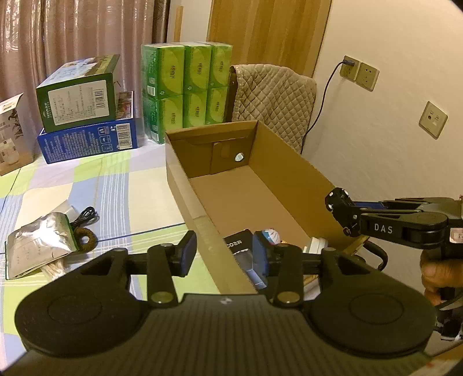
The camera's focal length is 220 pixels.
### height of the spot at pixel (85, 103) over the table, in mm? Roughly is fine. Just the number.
148

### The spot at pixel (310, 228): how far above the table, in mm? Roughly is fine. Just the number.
25

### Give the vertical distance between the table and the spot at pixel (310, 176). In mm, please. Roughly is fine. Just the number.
116

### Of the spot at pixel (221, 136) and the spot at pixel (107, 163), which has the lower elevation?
spot at pixel (107, 163)

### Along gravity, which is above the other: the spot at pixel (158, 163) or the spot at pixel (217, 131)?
spot at pixel (217, 131)

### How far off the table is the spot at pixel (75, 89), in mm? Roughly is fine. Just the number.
190

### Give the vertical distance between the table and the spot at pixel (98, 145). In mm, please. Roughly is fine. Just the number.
28

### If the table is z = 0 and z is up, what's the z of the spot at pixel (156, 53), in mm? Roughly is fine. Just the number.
248

